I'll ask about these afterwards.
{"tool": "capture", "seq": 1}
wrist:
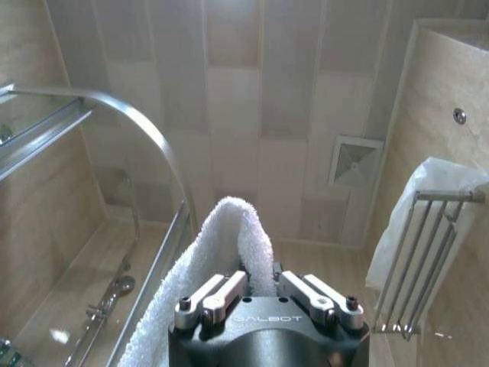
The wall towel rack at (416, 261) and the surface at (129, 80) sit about 1.62 m from each other.
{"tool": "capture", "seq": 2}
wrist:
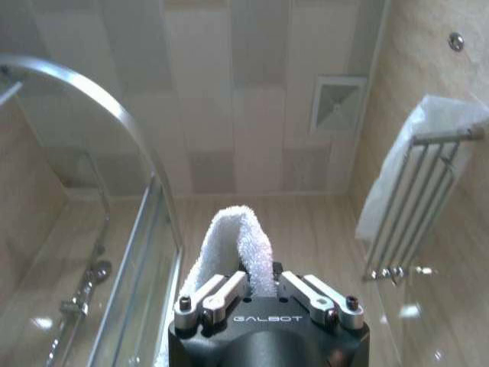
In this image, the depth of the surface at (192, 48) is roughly 1.25 m.
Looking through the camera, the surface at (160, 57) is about 1.28 m away.
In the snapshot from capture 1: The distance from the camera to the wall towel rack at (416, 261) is 0.92 m.
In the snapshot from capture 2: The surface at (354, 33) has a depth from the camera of 1.22 m.
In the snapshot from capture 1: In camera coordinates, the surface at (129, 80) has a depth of 1.50 m.
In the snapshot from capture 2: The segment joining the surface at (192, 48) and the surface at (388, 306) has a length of 1.39 m.
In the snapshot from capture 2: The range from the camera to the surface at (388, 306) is 1.23 m.
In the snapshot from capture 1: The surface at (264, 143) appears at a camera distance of 1.54 m.
